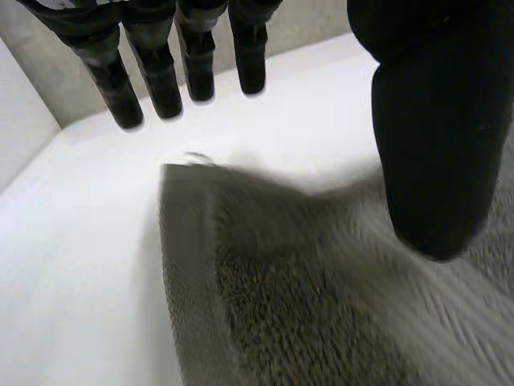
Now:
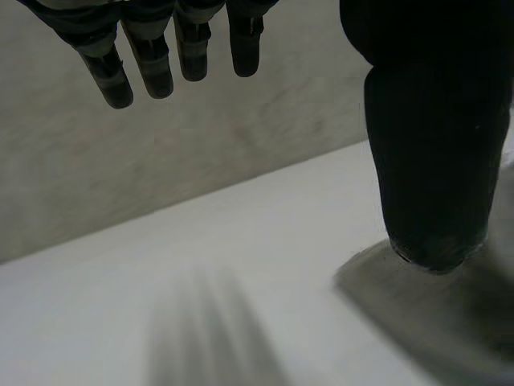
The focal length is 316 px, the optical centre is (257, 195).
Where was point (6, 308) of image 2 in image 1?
[111, 151]
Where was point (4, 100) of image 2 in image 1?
out of view
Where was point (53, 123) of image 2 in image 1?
out of view
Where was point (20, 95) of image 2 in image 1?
out of view
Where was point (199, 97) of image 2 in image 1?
out of view
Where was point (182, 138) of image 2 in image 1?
out of view
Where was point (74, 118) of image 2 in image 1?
out of view
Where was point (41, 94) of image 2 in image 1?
out of view
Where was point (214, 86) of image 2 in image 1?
out of view
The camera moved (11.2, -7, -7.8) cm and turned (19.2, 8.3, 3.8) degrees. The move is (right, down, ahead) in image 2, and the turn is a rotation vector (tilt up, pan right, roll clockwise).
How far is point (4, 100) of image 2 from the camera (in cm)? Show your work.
Match in image 1: out of view, so can't triangulate
Depth ≈ 56.1 cm
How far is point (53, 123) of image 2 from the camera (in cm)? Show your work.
Match in image 1: out of view, so can't triangulate
Depth ≈ 59.3 cm
